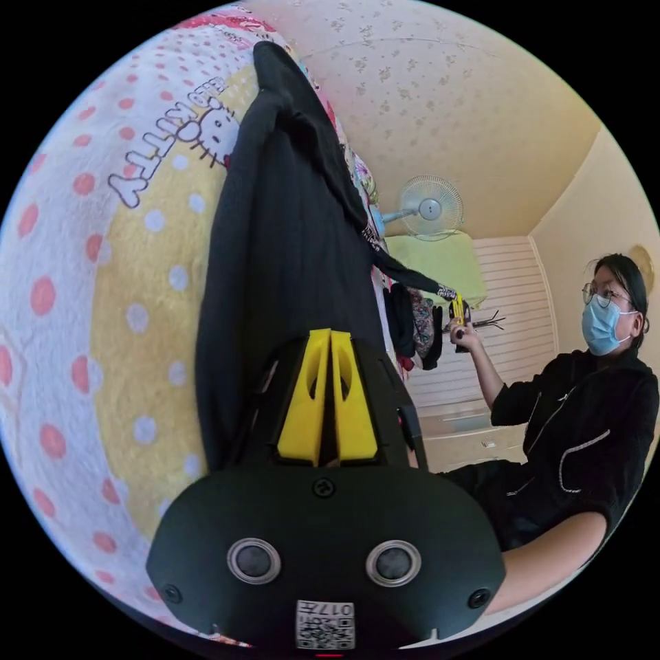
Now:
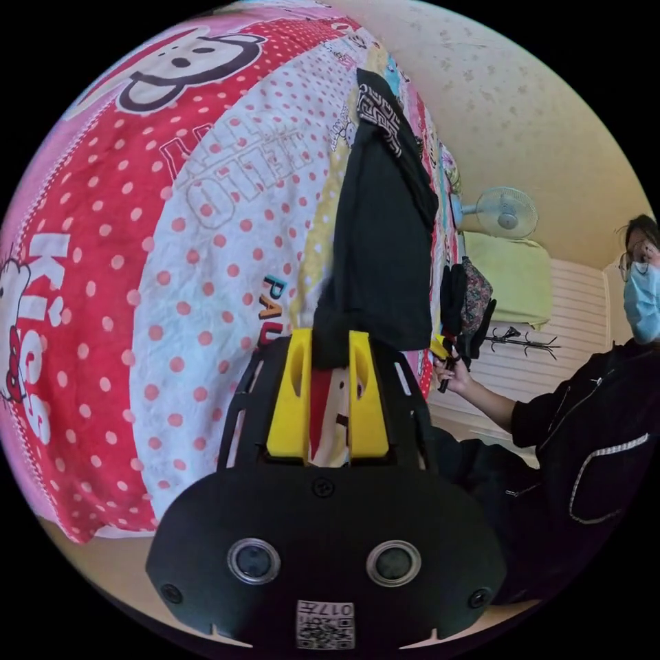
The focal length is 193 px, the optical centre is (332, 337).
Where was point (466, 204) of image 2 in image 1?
[385, 212]
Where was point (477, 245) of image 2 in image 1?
[400, 249]
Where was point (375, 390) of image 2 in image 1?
moved
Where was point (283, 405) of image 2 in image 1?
moved
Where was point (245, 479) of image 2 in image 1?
on the gripper
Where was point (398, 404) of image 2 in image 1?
on the gripper
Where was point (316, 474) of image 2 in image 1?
on the gripper
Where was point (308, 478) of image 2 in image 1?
on the gripper
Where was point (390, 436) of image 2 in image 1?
on the gripper
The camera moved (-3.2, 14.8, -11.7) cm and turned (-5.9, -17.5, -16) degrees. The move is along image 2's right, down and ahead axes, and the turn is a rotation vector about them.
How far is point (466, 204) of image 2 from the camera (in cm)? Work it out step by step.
Same point in image 1: (385, 212)
Lens distortion: too large to triangulate
Estimated depth ≈ 102.6 cm
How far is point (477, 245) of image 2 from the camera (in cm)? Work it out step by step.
Same point in image 1: (400, 249)
Lens distortion: too large to triangulate
Estimated depth ≈ 163.5 cm
